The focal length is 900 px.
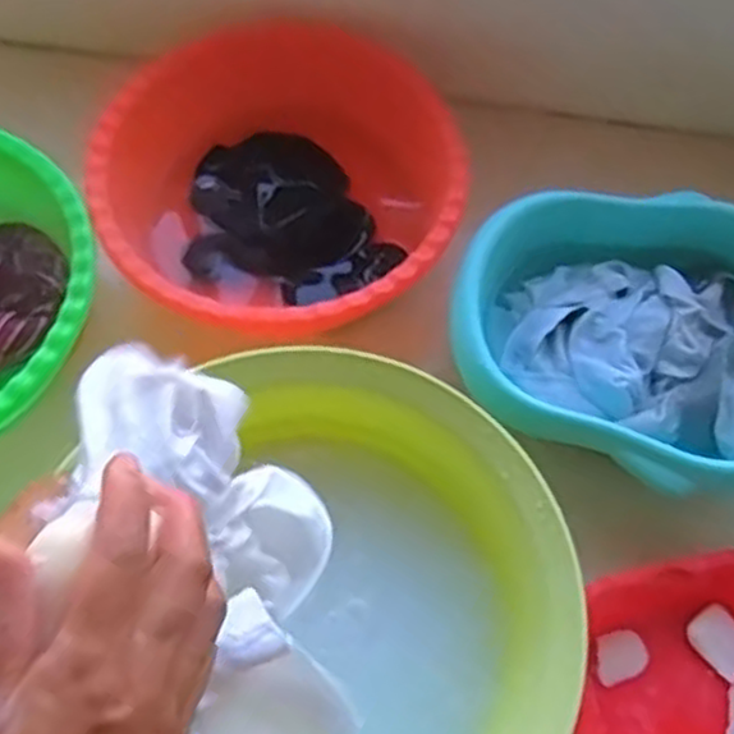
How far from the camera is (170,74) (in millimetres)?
799

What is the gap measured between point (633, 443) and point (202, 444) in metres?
0.356

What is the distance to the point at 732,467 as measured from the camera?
0.631 m

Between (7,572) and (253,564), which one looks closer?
(7,572)

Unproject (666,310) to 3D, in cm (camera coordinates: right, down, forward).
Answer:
(24.6, -4.7, 72.0)

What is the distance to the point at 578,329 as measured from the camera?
72.6 centimetres

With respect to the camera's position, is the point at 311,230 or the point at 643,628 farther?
the point at 311,230

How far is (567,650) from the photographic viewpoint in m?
0.541

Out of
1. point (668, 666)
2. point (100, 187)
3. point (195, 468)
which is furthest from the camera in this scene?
point (100, 187)

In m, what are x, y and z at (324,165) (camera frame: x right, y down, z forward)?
(-0.040, -0.191, 0.851)

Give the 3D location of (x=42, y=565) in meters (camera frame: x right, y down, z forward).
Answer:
(-0.109, 0.067, 0.311)

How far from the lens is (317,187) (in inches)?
32.85

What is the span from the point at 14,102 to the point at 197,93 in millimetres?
344

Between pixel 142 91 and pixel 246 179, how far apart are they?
0.117m

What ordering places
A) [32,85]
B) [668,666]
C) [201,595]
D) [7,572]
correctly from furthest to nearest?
[32,85], [668,666], [201,595], [7,572]

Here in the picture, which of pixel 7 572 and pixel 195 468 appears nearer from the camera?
pixel 7 572

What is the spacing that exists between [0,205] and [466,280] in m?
0.434

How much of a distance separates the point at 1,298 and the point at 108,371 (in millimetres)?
397

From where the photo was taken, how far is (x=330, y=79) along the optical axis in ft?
2.830

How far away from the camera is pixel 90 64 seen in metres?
1.006

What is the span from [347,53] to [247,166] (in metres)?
0.146

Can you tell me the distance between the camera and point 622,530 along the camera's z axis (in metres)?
0.828

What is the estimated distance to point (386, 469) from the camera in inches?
25.79
